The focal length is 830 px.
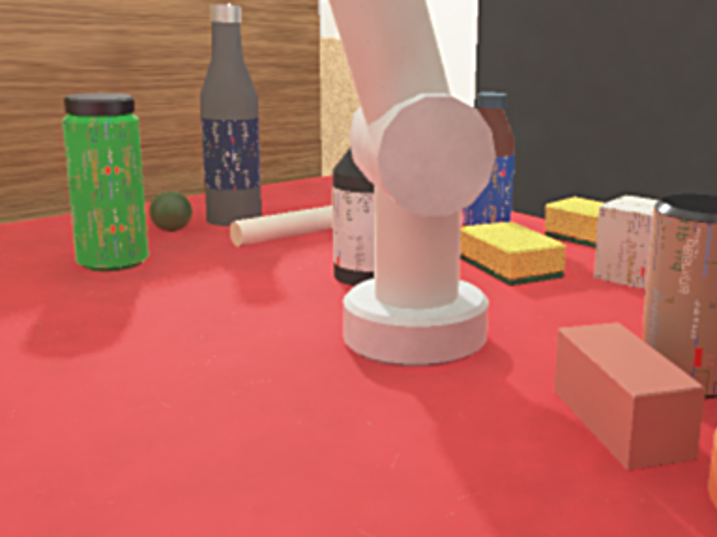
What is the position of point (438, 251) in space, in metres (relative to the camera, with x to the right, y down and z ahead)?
(0.056, -0.012, 0.562)

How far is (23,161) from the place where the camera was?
3.304 feet

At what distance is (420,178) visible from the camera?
530 millimetres

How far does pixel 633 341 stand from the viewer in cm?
48.5

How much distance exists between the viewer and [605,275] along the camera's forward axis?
735 mm

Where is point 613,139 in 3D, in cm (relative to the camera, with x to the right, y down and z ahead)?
(37.9, -19.3, 118.7)

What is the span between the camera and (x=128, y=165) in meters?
0.753

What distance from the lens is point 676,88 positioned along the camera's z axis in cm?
109.1

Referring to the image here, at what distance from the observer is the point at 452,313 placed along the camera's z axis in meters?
0.564

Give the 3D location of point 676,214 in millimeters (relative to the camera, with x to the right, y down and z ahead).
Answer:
(194, -33, 482)

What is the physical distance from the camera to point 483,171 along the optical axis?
53.8cm

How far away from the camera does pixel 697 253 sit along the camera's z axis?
477 millimetres
